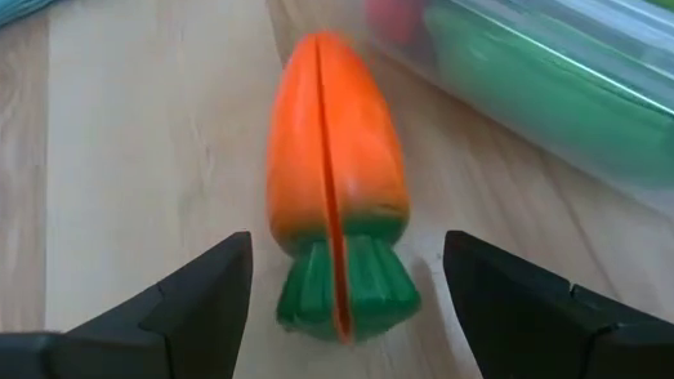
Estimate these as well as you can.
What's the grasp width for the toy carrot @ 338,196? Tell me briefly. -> The toy carrot @ 338,196: about 1.3 inches.
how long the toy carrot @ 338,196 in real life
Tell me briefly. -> Probably 3.3 inches.
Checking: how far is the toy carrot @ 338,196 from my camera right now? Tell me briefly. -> Its depth is about 3.9 inches.
